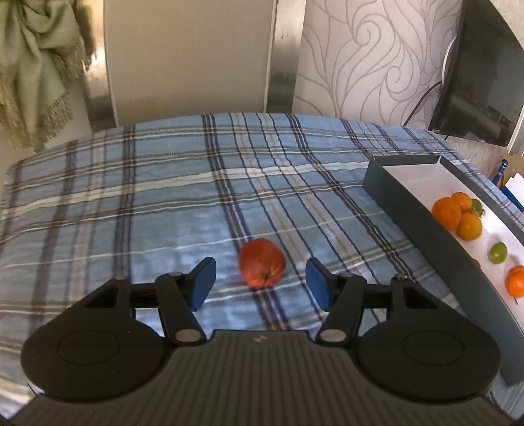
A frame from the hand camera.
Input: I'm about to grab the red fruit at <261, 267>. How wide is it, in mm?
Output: 33 millimeters
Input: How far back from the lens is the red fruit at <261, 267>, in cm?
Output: 16.2 centimeters
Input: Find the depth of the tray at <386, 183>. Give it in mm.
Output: 240 millimeters
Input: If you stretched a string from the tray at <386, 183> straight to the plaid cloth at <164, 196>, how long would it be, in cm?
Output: 23.5 centimeters
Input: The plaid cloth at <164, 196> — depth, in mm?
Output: 237 millimeters
